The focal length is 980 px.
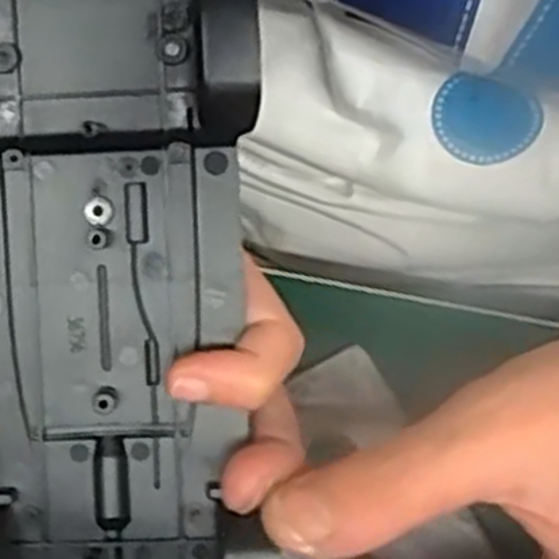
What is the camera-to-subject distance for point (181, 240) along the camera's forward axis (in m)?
0.235

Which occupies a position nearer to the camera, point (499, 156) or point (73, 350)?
point (73, 350)

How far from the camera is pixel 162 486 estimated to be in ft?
0.787

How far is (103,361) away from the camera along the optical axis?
0.777ft

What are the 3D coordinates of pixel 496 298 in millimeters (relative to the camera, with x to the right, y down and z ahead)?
(97, 8, 452)

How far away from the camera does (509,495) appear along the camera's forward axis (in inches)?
9.16

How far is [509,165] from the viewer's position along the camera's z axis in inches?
14.88

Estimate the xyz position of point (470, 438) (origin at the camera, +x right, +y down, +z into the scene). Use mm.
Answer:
(42, 35, 225)

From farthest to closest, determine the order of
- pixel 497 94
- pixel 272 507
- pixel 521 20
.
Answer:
pixel 497 94 → pixel 521 20 → pixel 272 507

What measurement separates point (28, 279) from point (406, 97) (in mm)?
185

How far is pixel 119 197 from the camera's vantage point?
0.232 m

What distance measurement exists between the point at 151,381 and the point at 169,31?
84 mm

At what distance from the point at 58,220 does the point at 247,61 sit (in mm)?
60

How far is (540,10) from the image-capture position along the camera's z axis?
27.8 centimetres

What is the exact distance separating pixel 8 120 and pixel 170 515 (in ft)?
0.339

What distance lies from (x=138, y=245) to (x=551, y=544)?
0.382 feet

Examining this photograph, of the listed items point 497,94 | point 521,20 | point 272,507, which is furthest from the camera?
point 497,94

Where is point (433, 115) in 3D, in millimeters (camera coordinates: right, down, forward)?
(58, -62, 372)

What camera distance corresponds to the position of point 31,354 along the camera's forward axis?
0.236m

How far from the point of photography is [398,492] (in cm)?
22.4

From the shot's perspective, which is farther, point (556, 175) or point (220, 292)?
point (556, 175)

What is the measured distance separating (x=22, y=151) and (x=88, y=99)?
0.020 meters

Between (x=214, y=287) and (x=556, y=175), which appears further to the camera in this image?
(x=556, y=175)
